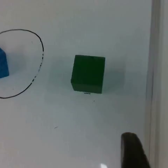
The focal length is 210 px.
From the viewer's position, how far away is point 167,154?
1.086 feet

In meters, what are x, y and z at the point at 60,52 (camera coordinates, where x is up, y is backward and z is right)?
(0.059, -0.404, -0.044)

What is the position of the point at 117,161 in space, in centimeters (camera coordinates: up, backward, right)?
(-12.2, -33.2, 5.3)

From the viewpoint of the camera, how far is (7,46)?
41.7 cm

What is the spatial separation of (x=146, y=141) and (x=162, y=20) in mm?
232

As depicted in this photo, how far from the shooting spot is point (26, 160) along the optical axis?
0.344 meters

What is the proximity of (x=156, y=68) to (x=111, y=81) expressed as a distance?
82mm

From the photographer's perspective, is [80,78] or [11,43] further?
[11,43]

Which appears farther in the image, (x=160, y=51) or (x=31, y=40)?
(x=31, y=40)

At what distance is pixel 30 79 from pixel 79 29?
0.134 meters

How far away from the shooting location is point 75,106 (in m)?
0.366

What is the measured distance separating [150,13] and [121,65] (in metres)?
0.123

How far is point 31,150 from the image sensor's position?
34.9 cm

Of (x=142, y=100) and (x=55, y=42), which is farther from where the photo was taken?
(x=55, y=42)

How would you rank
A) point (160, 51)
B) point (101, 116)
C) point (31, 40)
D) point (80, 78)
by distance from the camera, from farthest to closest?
1. point (31, 40)
2. point (160, 51)
3. point (101, 116)
4. point (80, 78)

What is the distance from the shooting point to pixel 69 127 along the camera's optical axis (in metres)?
0.355

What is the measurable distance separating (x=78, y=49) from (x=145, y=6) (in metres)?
0.158

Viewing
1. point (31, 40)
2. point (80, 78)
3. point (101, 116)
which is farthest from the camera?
point (31, 40)

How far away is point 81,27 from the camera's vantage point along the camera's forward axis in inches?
16.48

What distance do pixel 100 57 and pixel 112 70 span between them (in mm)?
55

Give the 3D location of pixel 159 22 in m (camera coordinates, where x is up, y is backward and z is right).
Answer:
(0.117, -0.410, 0.144)

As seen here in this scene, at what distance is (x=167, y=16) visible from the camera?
1.358 feet

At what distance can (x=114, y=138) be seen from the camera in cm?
34.4
